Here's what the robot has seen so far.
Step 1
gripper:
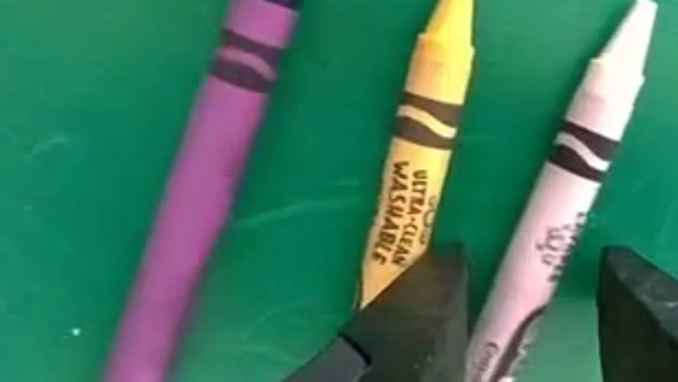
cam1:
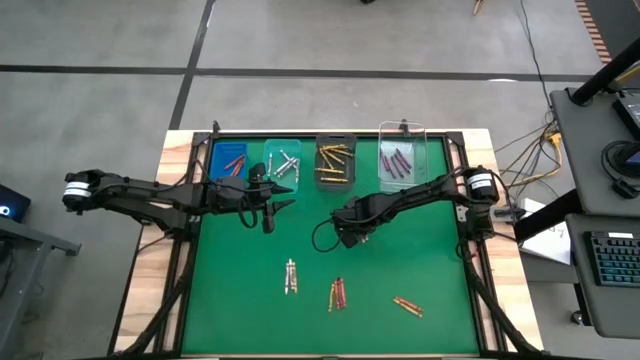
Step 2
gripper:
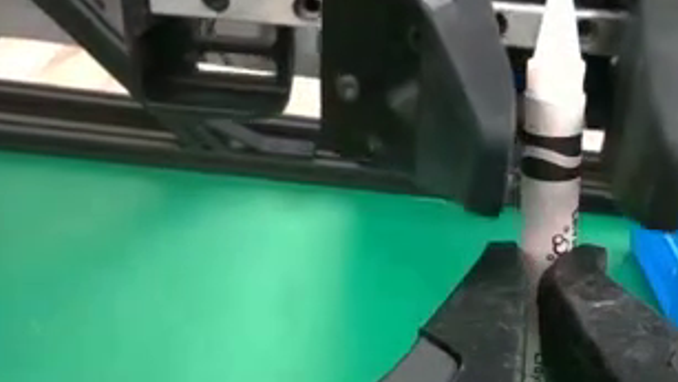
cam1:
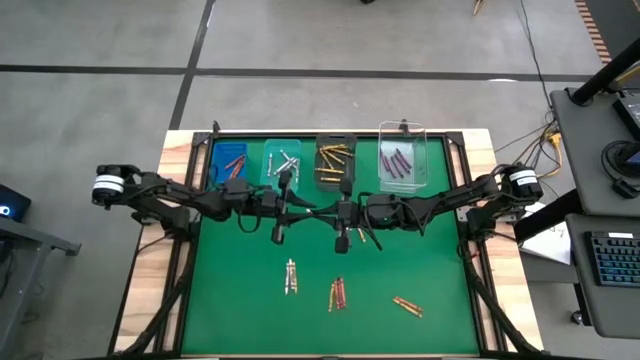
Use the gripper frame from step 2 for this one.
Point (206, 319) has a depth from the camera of 0.421 m.
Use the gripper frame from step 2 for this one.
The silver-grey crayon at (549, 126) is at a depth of 0.095 m.
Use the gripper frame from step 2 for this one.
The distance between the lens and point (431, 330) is 0.077 m.
